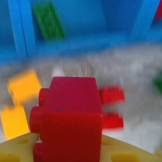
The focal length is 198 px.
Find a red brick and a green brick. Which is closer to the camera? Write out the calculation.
Red brick: pixel (69, 120), depth ≈ 5.9 cm
Green brick: pixel (49, 20), depth ≈ 29.9 cm
Compare the depths: 5.9 < 29.9
Closer to the camera: red brick
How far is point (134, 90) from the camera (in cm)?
32.0
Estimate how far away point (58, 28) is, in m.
0.300
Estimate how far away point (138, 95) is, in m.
0.320
